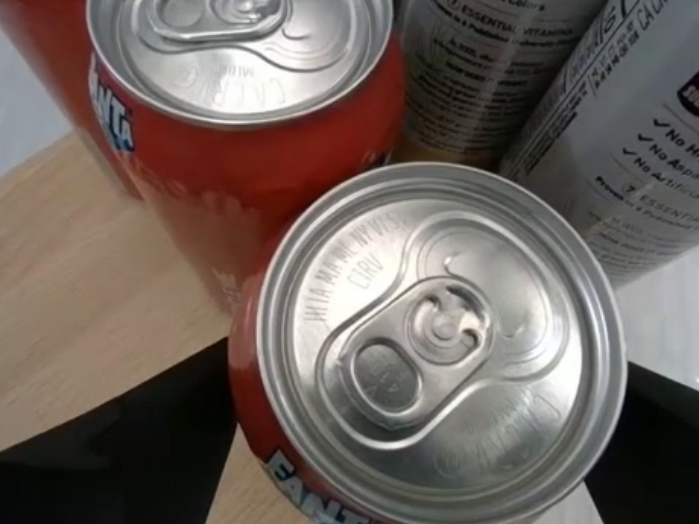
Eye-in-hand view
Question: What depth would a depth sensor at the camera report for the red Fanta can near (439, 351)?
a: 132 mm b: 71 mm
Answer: b

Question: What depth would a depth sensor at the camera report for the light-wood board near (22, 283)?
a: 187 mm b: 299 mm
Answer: a

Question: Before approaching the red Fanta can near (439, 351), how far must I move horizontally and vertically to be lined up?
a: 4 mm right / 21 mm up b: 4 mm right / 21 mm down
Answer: a

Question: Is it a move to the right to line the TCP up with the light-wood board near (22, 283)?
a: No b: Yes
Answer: a

